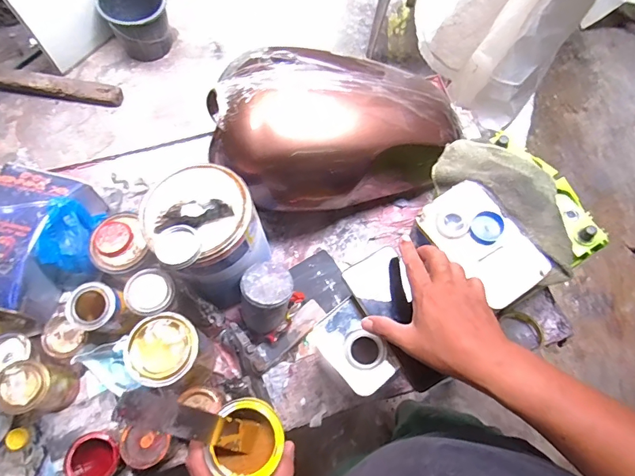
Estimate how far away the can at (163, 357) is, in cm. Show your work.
Opposite edges: (123, 352), (215, 352)
Real size: about 14.7 cm
Size in pixels = 215 - 123 = 92 px
Focal length: about 420 px
Distance = focal length * real size / size in pixels = 420 * 14.7 / 92 = 67.1 cm
